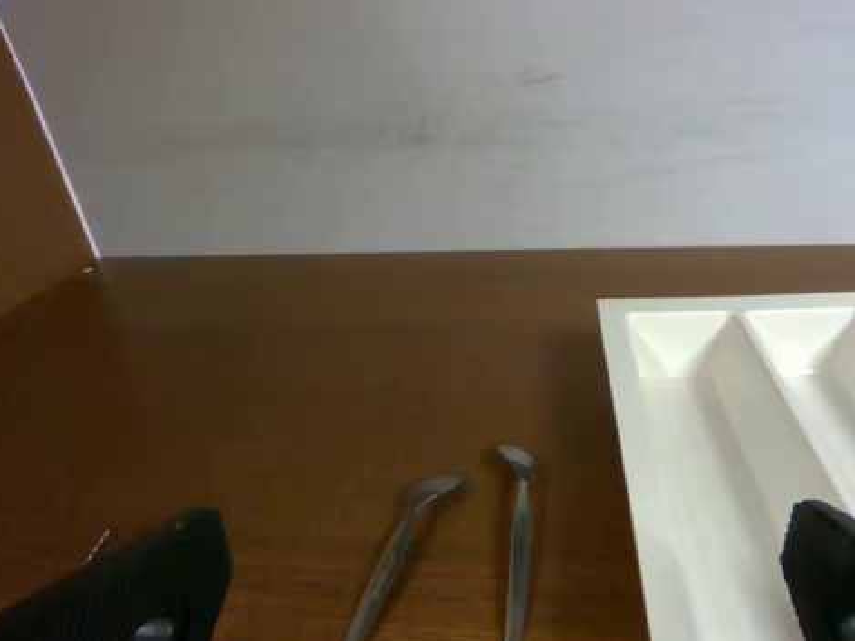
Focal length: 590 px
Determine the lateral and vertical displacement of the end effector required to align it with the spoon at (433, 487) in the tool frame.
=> You'd move 1.7 in left and 6.2 in down.
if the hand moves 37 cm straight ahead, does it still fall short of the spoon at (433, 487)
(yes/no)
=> no
